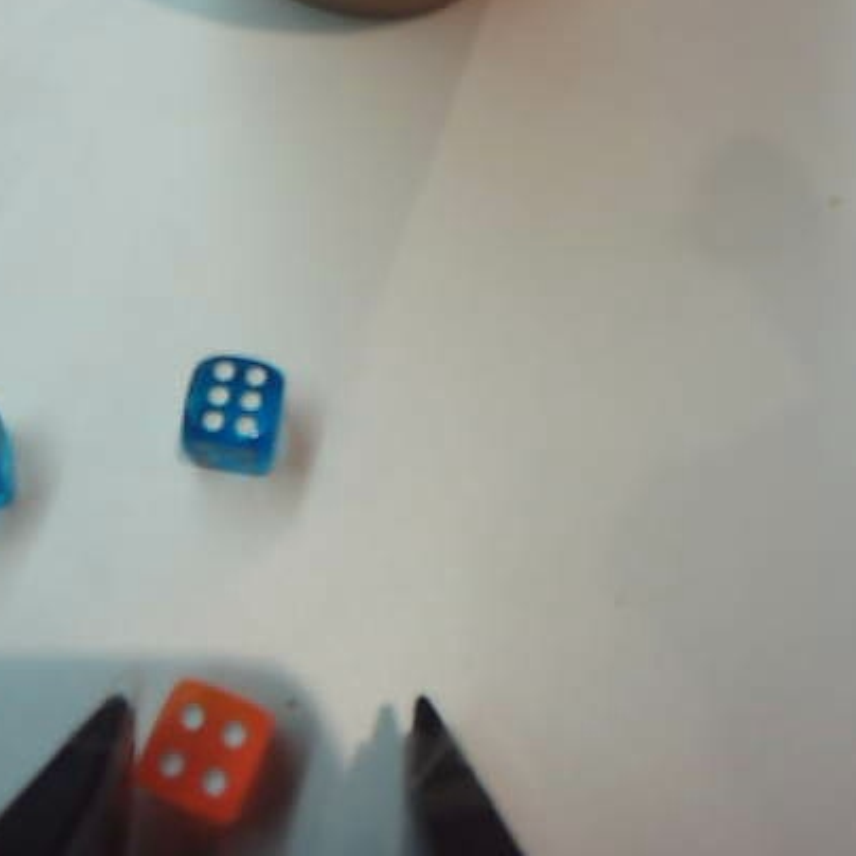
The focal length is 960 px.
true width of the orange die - 12 mm
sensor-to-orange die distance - 102 mm
